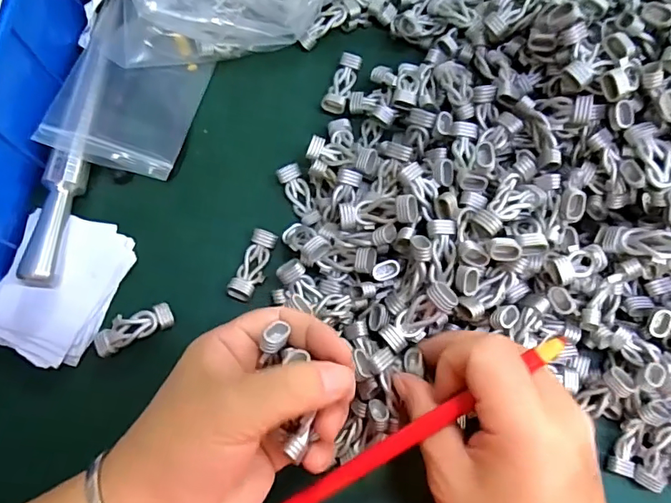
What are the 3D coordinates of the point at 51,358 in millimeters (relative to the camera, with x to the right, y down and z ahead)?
(-161, 61, 279)

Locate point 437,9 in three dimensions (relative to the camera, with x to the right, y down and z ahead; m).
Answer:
(0.069, -0.164, 0.339)

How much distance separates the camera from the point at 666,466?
275mm

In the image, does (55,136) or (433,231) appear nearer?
(433,231)

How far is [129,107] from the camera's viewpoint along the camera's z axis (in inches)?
12.60

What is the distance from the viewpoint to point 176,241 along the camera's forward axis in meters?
0.308

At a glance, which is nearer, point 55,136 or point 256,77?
point 55,136

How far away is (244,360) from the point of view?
0.222 meters

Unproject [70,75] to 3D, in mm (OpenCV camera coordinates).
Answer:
(-169, -112, 312)

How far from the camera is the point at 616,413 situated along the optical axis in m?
0.287

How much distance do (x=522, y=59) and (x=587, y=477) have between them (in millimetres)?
231

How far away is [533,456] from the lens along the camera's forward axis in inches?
7.54

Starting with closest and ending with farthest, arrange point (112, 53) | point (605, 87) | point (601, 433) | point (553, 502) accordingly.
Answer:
point (553, 502) < point (605, 87) < point (601, 433) < point (112, 53)

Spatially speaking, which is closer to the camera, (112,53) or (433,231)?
(433,231)

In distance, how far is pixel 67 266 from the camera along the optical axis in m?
0.293

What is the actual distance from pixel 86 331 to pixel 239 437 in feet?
0.483

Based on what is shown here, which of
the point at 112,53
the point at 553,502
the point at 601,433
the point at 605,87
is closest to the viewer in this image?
the point at 553,502

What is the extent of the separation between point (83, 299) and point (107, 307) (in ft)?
0.046

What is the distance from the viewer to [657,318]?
0.280m

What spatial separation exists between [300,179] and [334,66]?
89mm

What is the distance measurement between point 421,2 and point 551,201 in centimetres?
17.4

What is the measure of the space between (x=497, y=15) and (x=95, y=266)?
0.286m

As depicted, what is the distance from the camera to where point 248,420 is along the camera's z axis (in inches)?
7.52
